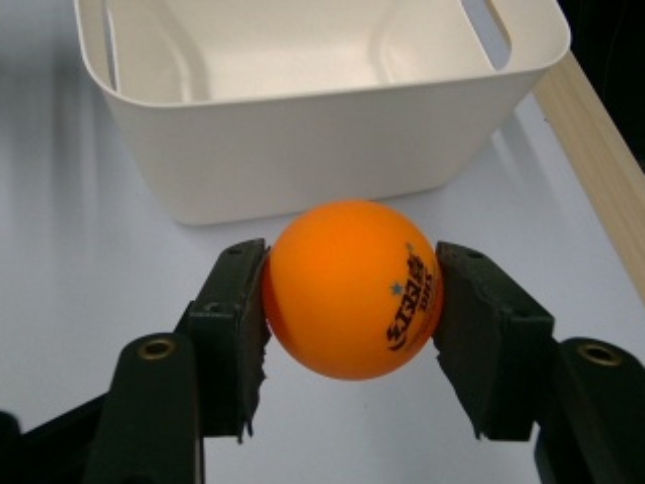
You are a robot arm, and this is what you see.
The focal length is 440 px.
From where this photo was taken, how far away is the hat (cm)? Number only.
No hat in view.

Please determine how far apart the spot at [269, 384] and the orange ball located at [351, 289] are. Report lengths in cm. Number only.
23.0

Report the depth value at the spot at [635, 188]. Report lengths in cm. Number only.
45.3

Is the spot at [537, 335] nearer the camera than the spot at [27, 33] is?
Yep.

